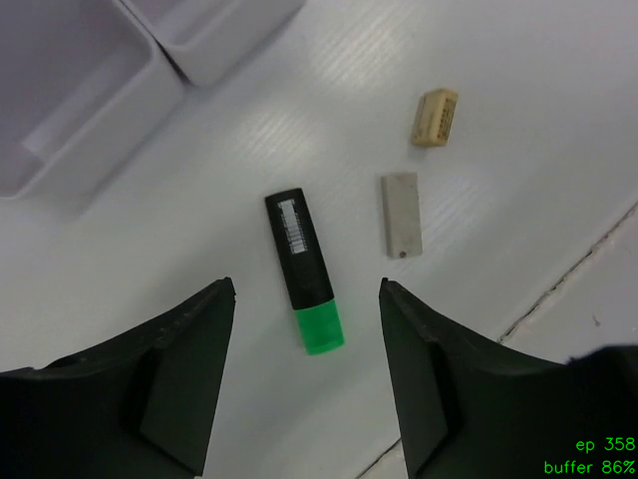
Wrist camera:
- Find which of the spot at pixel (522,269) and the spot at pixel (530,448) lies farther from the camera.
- the spot at pixel (522,269)
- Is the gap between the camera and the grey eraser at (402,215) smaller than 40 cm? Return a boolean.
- true
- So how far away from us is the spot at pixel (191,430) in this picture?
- about 10.3 cm
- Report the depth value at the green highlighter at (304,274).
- about 24.0 cm
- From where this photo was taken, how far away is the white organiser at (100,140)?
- about 18.0 cm
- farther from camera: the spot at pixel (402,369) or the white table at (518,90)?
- the white table at (518,90)
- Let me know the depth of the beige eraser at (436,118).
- about 23.2 cm
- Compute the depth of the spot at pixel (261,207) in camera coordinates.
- about 24.4 cm
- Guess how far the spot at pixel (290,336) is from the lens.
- about 25.8 cm
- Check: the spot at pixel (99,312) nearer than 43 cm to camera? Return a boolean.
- true
